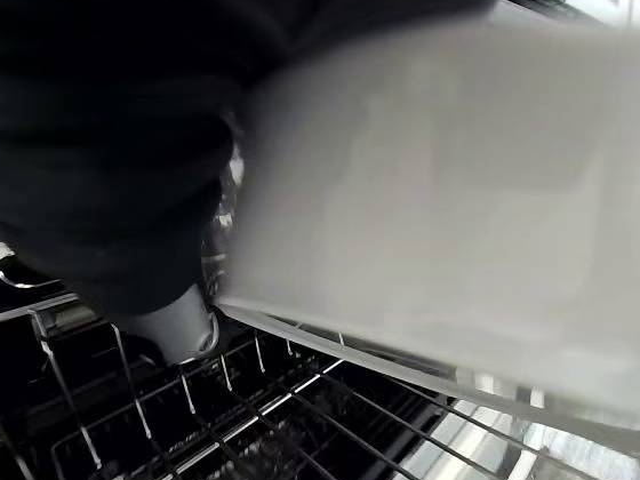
Out of the spot at pixel (311, 164) and the spot at pixel (21, 154), the one further from the camera is the spot at pixel (311, 164).
Out of the spot at pixel (437, 54) and the spot at pixel (305, 239), the one further from the camera is the spot at pixel (305, 239).
Out of the spot at pixel (169, 111) and the spot at pixel (317, 134), the one further from the camera is the spot at pixel (317, 134).
